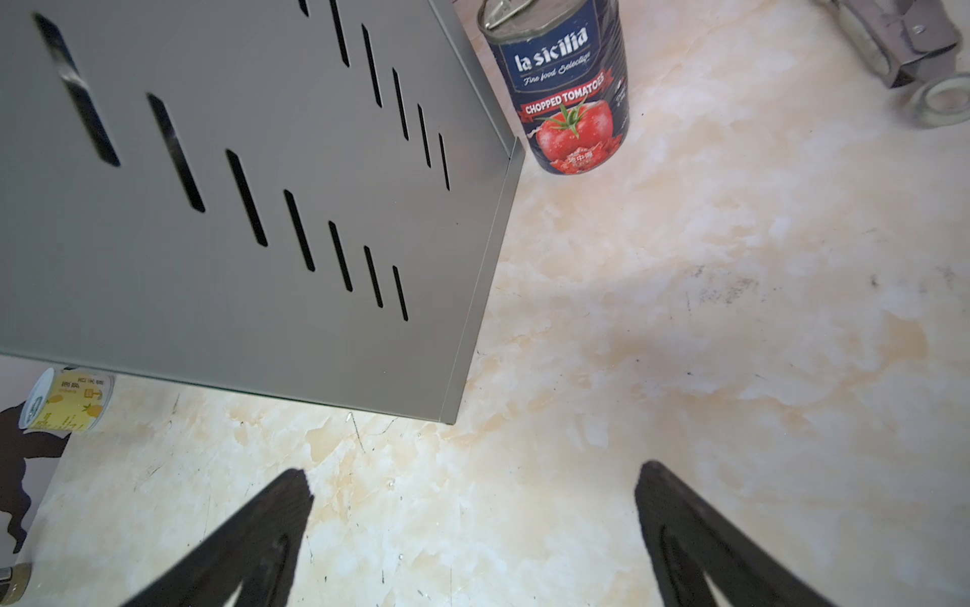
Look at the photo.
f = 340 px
How far left or right, up or down, and forward or back must the fingertips move to reach the tomato can seen at x=553, y=41? Use inches. A rough figure will do. -> About 2 inches to the right, 5 inches up and 6 inches forward.
